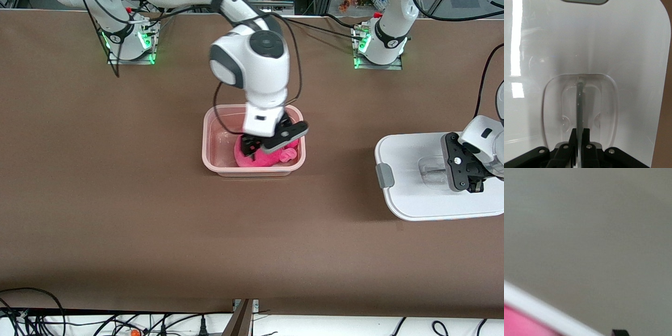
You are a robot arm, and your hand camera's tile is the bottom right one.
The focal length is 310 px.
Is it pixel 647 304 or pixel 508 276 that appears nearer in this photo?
pixel 508 276

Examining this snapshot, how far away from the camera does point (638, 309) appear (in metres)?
0.439

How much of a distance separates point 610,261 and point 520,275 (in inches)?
4.76

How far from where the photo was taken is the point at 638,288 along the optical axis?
0.439 meters

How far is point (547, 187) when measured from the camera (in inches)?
16.05

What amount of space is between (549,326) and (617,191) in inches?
8.20

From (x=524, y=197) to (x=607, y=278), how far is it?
0.154 meters

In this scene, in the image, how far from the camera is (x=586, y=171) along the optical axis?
421 mm

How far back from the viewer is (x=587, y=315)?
0.422 m

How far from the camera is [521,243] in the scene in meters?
0.401

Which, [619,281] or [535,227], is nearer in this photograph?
[535,227]

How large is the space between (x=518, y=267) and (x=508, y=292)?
10.8 cm

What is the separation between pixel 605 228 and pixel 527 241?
107 mm

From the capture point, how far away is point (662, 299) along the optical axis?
44.7 centimetres

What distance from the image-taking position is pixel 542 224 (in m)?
0.407

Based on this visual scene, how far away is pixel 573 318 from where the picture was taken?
41.8 centimetres

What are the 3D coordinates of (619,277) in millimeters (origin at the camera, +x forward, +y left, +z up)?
(433, -41, -33)

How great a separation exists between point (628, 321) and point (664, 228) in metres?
0.135

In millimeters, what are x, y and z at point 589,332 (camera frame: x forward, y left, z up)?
(314, 0, -77)

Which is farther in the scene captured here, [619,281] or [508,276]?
[619,281]

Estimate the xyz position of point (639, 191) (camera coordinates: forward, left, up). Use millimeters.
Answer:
(439, -70, 85)
